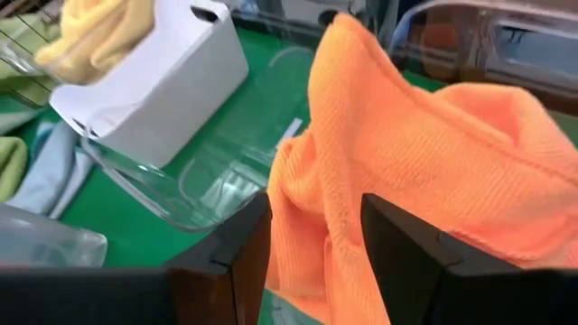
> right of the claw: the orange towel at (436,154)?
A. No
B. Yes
B. Yes
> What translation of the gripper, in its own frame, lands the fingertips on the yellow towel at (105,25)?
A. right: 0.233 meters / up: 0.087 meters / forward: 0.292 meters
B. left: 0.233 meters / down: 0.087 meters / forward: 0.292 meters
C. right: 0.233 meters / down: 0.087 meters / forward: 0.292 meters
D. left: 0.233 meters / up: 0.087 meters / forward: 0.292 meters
D. left: 0.233 meters / up: 0.087 meters / forward: 0.292 meters
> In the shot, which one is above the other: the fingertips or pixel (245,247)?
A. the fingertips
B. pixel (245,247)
A. the fingertips
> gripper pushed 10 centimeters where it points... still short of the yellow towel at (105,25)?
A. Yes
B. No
A. Yes
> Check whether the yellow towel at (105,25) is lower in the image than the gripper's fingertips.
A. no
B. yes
A. no
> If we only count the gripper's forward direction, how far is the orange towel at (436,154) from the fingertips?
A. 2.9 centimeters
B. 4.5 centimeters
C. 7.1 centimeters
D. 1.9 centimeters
A. 2.9 centimeters
